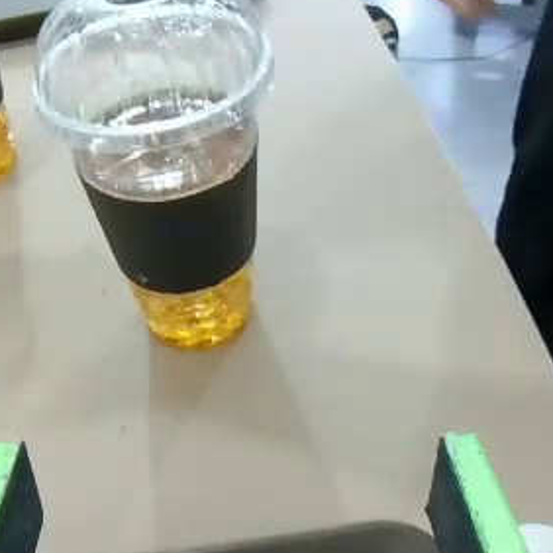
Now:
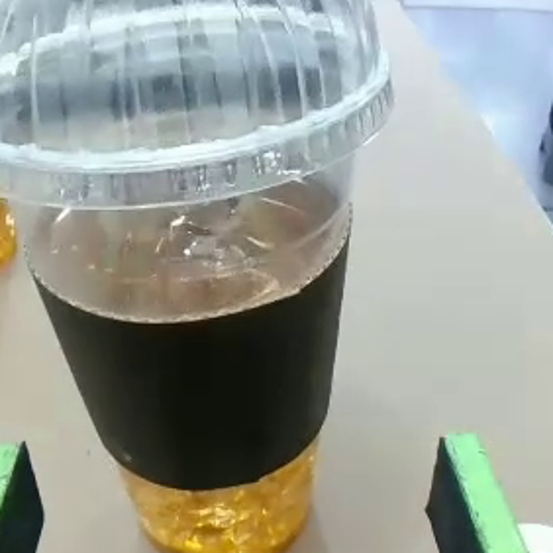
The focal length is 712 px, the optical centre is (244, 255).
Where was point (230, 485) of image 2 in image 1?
[203, 287]
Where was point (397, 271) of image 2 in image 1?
[300, 145]
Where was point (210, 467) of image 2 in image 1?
[192, 278]
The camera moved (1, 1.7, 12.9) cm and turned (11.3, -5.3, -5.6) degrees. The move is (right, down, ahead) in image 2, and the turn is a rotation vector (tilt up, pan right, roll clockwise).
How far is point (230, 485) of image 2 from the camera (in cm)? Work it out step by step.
Same point in image 1: (203, 287)
Lens distortion: too large to triangulate
Depth ≈ 16.9 cm
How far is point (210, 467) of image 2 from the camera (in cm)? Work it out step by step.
Same point in image 1: (192, 278)
Lens distortion: too large to triangulate
Depth ≈ 16.3 cm
